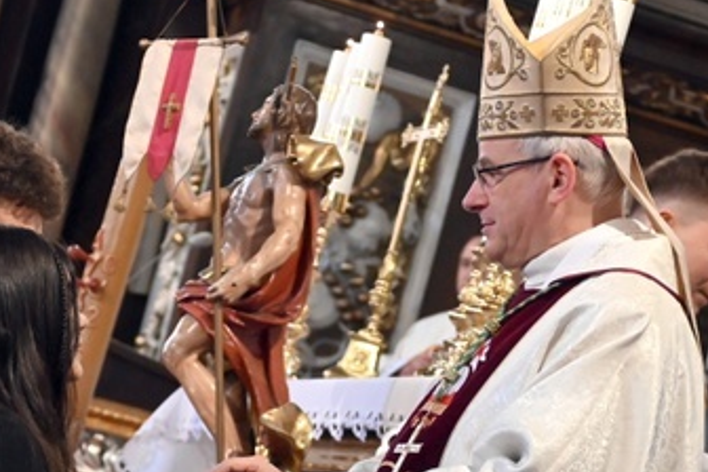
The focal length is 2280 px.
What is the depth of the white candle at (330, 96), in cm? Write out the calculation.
Edge pixels: (347, 40), (316, 140)
Physical size ≈ 24.8 cm
Apparent size = √((347 - 316)² + (140 - 40)²) = 105 px
Depth = focal length × physical size / apparent size = 2280 × 24.8 / 105 = 538.5 cm
